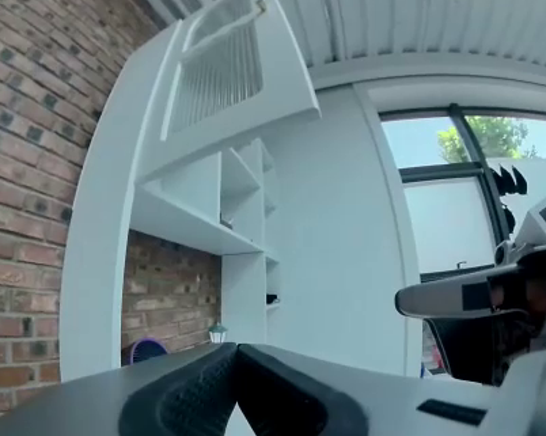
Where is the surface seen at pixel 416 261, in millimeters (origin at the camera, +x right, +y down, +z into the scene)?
(866, 237, 1132)

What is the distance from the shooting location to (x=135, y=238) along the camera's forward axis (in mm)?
585

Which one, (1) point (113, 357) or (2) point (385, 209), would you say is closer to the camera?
(1) point (113, 357)

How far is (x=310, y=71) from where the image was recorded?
1.689 meters

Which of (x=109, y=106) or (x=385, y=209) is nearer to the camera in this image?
(x=109, y=106)

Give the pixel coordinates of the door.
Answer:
[232, 61]

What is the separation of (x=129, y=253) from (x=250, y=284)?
0.532 meters

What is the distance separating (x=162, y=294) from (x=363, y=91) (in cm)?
205.2

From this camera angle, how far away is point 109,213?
28.6 cm

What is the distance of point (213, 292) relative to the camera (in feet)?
3.308

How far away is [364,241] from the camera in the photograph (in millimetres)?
1238

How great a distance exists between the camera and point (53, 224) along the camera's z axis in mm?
331

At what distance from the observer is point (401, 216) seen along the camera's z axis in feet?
4.069

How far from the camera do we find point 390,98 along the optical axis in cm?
168.0

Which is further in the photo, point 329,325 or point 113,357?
point 329,325

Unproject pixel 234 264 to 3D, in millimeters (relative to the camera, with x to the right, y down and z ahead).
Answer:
(-180, 219, 942)

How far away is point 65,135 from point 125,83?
0.227 meters

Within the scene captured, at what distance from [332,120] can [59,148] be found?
1710 millimetres
